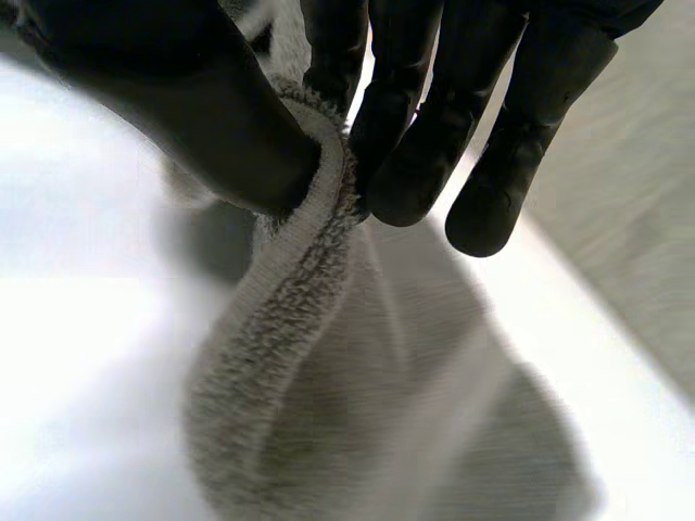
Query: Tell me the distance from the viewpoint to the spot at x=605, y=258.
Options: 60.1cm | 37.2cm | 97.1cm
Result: 60.1cm
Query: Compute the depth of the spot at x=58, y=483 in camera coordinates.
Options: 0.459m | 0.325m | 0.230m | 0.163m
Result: 0.163m
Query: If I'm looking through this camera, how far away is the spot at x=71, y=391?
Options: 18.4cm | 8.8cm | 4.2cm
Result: 18.4cm
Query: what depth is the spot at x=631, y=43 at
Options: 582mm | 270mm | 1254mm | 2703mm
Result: 582mm
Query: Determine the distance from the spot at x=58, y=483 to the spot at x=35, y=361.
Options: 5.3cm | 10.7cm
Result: 5.3cm
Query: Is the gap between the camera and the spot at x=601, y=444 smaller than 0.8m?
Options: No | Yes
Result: Yes
